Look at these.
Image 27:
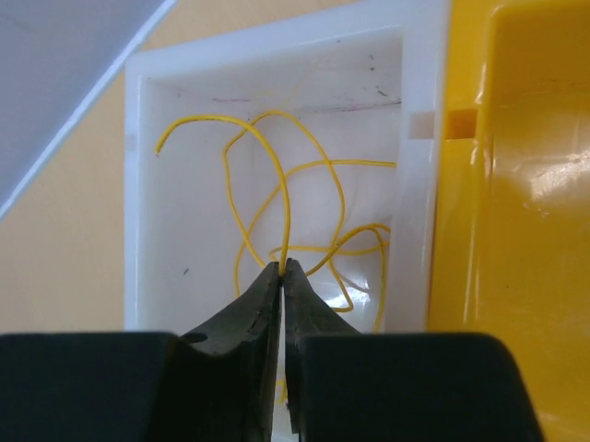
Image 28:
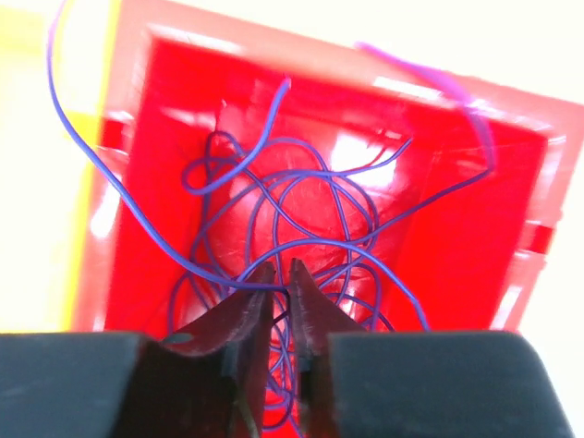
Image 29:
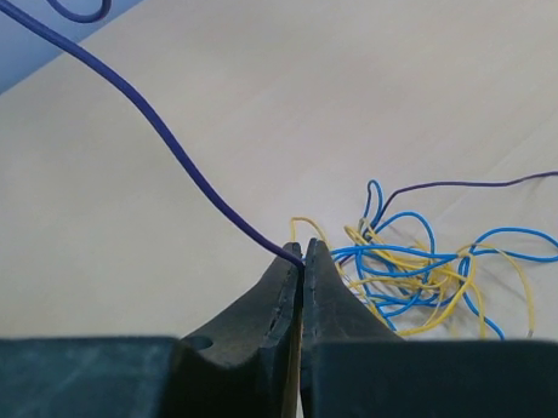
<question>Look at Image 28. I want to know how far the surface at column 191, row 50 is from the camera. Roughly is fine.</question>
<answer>10 cm.</answer>
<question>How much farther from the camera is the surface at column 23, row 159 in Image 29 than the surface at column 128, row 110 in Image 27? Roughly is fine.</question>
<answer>33 cm.</answer>
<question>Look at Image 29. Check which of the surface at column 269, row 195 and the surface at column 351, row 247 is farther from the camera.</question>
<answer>The surface at column 269, row 195.</answer>
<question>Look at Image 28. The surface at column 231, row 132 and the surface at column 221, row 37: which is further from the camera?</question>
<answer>The surface at column 231, row 132.</answer>
